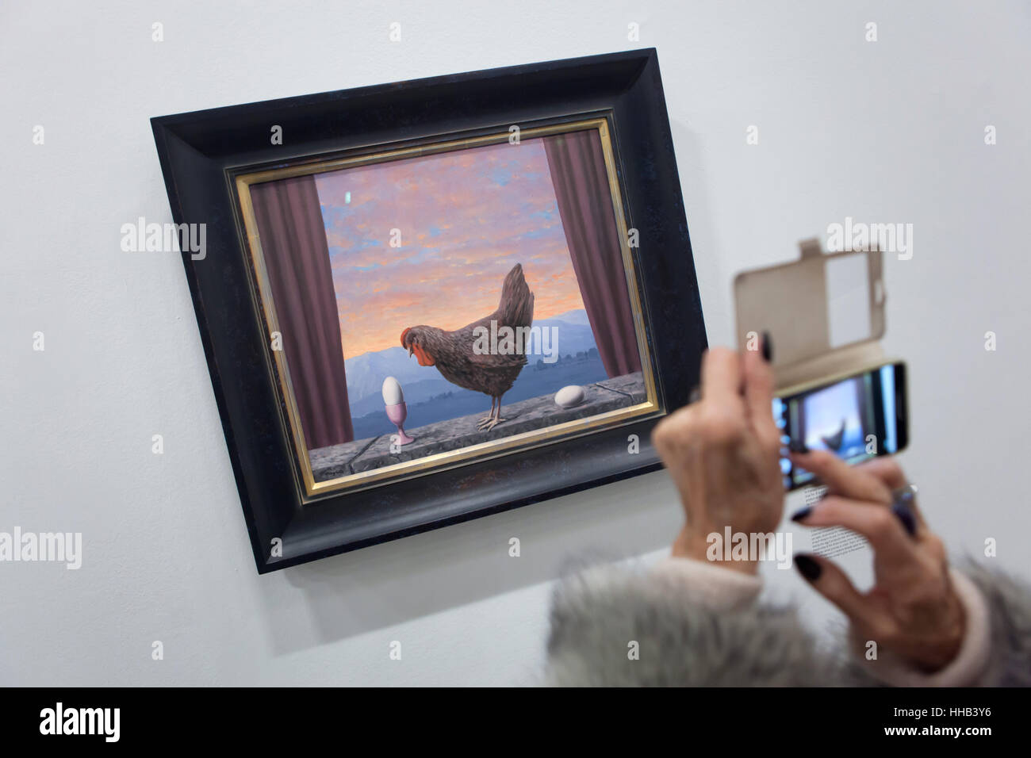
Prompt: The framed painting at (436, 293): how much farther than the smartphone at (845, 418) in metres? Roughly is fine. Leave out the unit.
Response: 0.5

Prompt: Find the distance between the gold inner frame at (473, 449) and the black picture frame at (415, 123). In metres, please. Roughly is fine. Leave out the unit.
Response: 0.6

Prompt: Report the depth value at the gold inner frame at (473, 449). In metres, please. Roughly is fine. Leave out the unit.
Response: 1.3

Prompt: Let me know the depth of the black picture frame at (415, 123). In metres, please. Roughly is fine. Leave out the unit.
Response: 1.2

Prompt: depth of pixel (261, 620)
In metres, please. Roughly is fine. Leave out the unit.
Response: 1.2

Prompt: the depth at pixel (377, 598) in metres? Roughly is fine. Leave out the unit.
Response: 1.3

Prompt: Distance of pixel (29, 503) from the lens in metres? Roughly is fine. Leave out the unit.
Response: 1.2

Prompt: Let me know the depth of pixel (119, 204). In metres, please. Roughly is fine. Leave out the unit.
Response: 1.2

